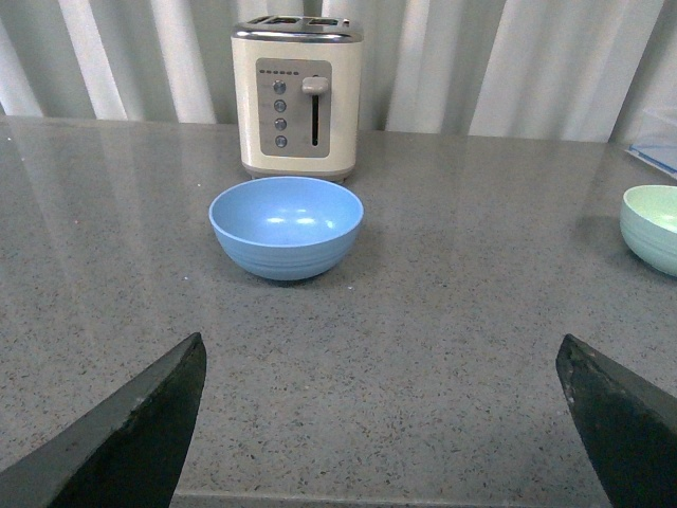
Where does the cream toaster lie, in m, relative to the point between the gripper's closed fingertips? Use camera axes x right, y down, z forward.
[-0.053, -0.234, 0.354]
